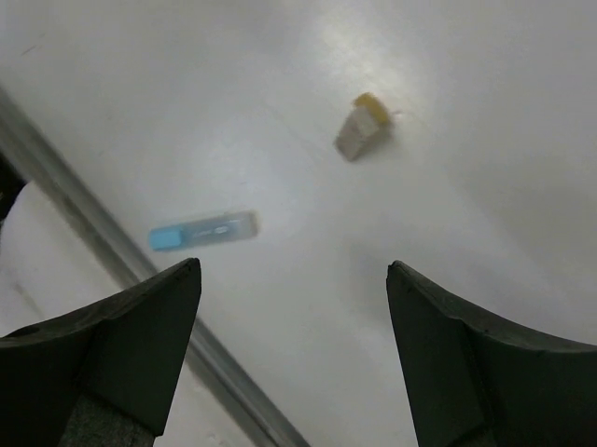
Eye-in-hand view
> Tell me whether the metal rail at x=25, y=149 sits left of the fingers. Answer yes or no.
Yes.
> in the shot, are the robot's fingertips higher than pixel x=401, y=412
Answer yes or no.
Yes.
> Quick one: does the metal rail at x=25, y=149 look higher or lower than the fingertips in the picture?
Higher.
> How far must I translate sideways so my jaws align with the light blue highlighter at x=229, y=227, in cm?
Left 6.6 centimeters.
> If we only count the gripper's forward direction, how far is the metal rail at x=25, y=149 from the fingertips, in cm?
25.7 centimeters.
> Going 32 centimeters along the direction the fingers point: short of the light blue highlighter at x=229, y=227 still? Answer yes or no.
No.
